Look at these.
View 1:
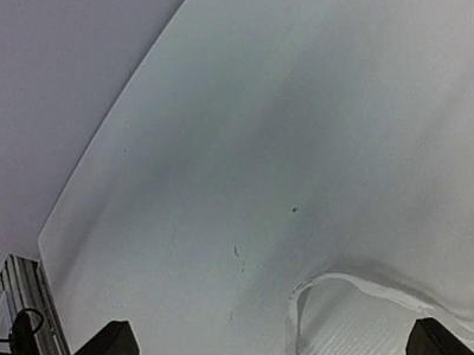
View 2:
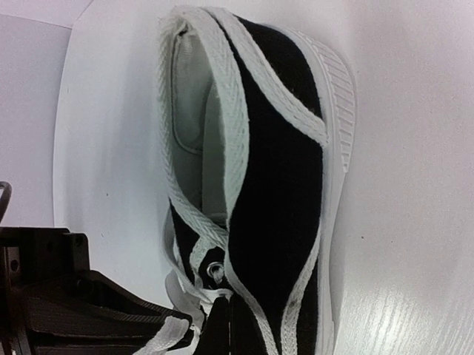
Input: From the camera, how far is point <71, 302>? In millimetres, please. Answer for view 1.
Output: It's about 482mm away.
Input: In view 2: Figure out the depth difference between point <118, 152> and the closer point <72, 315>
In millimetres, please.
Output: Point <118, 152> is farther by 184mm.
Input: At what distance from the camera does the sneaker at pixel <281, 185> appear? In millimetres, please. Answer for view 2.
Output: Approximately 79mm.
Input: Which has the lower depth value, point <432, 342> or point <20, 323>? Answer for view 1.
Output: Point <432, 342> is closer.
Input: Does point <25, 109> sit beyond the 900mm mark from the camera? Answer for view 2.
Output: No
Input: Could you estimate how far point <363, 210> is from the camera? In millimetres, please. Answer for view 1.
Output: It's about 264mm away.
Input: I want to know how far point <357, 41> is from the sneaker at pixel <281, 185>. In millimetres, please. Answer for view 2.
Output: Somewhere around 99mm.
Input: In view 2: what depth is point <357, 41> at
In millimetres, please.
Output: Point <357, 41> sits about 113mm away.
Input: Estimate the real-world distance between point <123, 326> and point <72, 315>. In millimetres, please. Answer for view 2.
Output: They're about 23mm apart.
